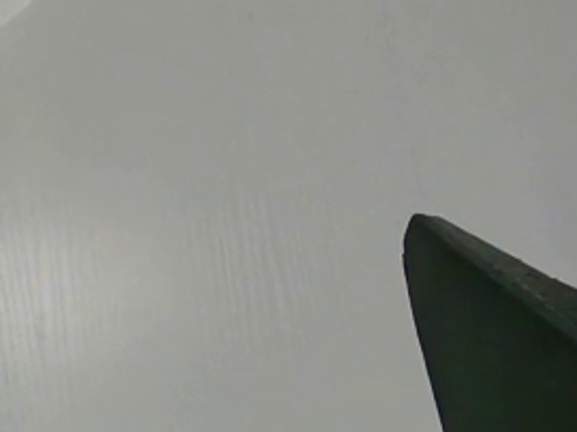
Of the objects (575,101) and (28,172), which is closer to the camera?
(28,172)

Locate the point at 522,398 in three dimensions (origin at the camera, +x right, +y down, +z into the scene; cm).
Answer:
(2.8, 2.2, 10.9)

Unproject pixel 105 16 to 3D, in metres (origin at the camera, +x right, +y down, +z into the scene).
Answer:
(-0.077, -0.085, 0.345)

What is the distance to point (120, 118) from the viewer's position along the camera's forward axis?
34.5cm

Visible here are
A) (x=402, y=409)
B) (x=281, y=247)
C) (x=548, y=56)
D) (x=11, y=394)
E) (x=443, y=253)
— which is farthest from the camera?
(x=548, y=56)

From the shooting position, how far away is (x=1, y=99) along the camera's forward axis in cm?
31.3

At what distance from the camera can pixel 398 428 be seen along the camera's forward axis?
0.42 m

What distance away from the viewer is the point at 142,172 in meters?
0.35

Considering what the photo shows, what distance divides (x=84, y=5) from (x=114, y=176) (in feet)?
0.24

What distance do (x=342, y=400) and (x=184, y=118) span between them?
0.488 ft

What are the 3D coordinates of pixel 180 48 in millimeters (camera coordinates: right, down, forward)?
(-48, -75, 367)

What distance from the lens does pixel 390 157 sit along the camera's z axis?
437 millimetres

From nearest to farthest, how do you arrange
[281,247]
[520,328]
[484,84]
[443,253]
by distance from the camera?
1. [520,328]
2. [443,253]
3. [281,247]
4. [484,84]

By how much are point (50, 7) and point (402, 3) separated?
0.21 m

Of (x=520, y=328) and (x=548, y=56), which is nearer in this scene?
(x=520, y=328)

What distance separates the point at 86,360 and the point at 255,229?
9.8 cm

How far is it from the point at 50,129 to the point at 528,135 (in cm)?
29.6

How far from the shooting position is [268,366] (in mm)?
377

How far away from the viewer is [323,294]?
0.40 meters

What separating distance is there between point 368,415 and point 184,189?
0.460 feet

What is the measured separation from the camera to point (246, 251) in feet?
1.24

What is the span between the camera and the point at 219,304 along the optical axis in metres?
0.36

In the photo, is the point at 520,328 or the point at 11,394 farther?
the point at 11,394
